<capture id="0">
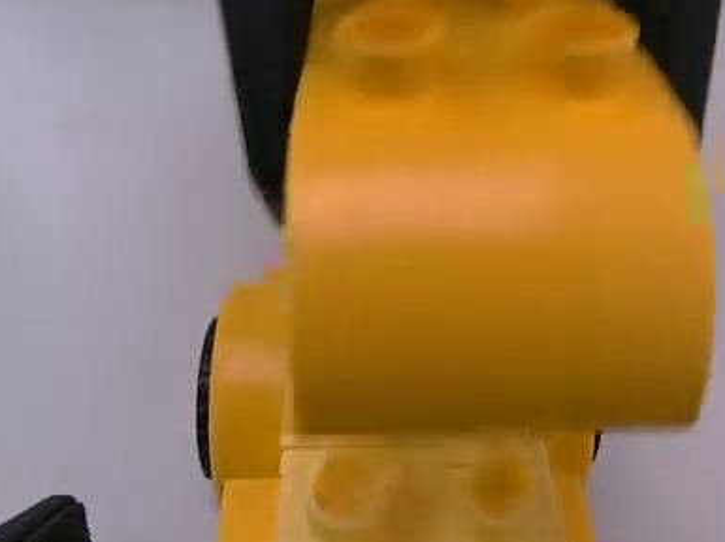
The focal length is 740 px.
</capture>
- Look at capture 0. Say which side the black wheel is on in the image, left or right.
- left
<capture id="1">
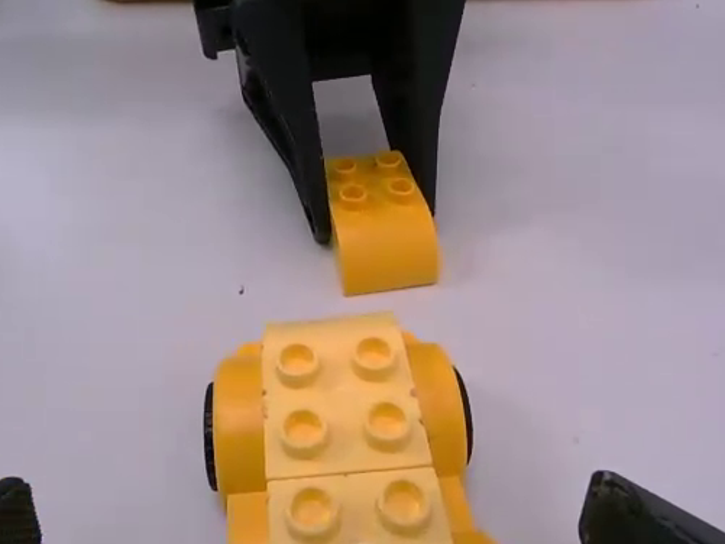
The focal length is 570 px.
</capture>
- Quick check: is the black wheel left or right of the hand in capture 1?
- left
